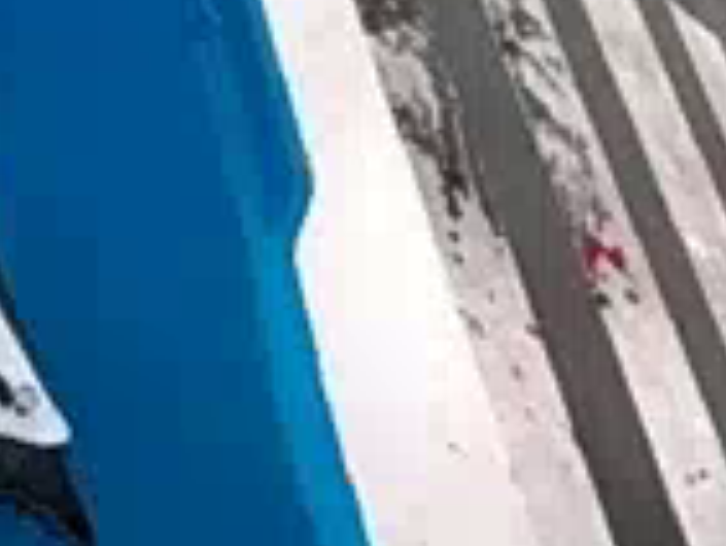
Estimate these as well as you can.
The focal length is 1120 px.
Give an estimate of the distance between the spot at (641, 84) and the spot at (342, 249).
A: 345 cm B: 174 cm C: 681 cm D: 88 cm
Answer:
A: 345 cm
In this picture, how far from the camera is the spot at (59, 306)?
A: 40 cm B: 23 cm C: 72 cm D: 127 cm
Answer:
B: 23 cm
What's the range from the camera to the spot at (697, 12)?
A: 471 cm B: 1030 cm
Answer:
A: 471 cm
